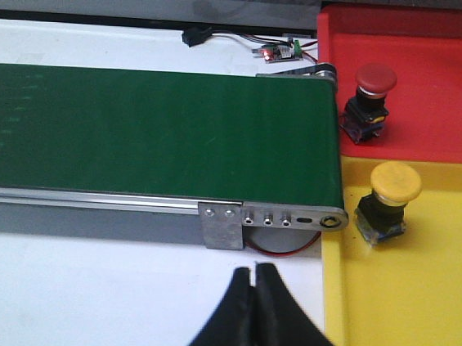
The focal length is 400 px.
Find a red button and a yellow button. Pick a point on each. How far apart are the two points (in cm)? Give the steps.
Red button: pixel (376, 78), depth ≈ 37.6 cm
Yellow button: pixel (394, 179), depth ≈ 30.7 cm
Gap across the image ≈ 9.6 cm
Depth gap = 37.6 - 30.7 = 6.9 cm
Total distance = sqrt(gap across the image^2 + depth gap^2) = sqrt(9.6^2 + 6.9^2) = 11.8 cm
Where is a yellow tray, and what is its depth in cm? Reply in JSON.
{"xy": [421, 303], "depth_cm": 32.7}
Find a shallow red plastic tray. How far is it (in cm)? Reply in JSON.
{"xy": [450, 104], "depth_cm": 46.4}
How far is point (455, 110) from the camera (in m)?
0.459
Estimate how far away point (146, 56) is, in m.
0.529
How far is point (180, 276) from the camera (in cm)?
34.3
